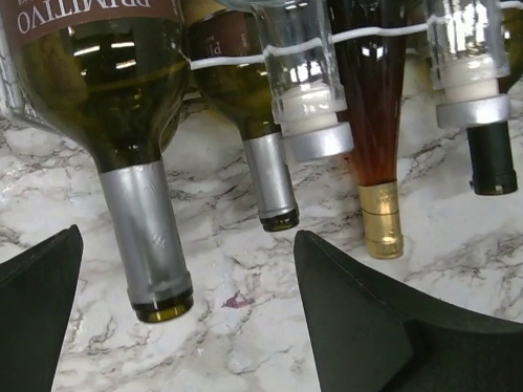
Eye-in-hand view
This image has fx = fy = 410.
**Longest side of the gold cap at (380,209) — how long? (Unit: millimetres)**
About 61 mm.

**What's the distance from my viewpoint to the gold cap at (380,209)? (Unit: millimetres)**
About 317 mm.

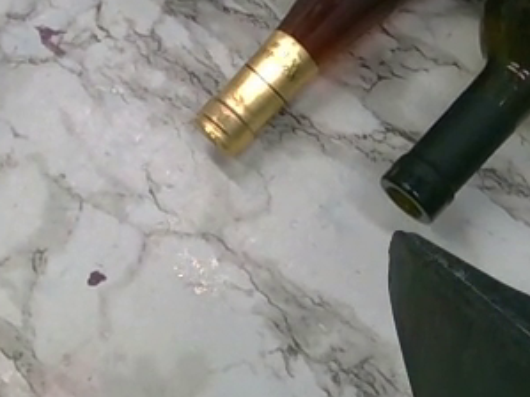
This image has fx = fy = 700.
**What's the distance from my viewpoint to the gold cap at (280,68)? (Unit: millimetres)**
About 340 mm.

